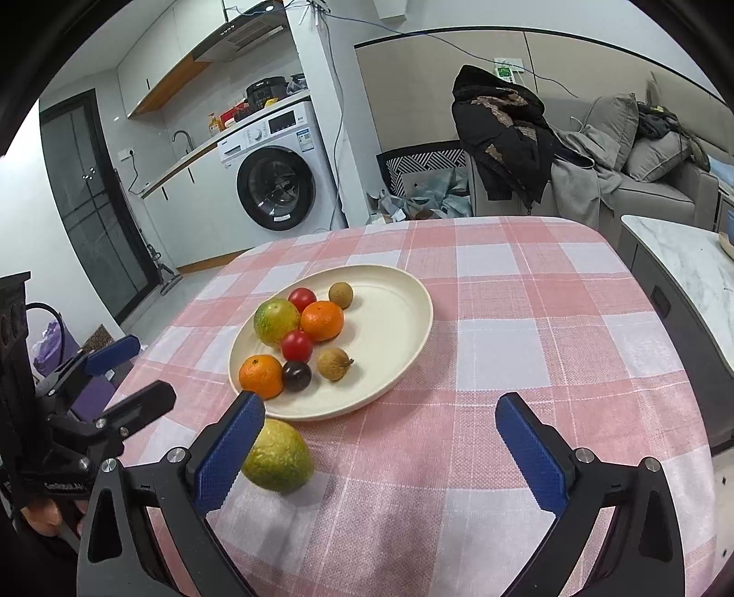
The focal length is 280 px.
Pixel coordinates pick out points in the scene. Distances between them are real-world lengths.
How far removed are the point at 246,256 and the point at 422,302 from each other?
442 mm

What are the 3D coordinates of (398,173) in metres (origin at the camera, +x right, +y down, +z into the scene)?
(0.114, -0.912, 1.607)

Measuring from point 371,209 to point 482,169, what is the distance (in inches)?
26.71

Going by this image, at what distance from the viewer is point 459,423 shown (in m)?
0.175

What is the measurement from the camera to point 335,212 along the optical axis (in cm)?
134.1

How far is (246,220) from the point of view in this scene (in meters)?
1.560

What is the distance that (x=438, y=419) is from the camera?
0.595ft

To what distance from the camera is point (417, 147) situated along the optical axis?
4.856 feet

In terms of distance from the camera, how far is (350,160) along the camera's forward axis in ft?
3.854

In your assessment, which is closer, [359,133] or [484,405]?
[484,405]

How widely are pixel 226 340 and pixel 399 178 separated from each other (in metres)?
1.631

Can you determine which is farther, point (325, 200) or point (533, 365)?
point (325, 200)

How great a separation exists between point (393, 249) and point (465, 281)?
0.438ft

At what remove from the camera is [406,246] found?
39.0 cm

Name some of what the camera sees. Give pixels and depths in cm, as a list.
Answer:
- yellow-green fruit (279,456): 14.1 cm
- cream plate (390,322): 26.5 cm

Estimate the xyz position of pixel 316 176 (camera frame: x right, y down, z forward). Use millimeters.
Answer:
(-311, -688, 1213)

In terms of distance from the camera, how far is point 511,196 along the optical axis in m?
0.852
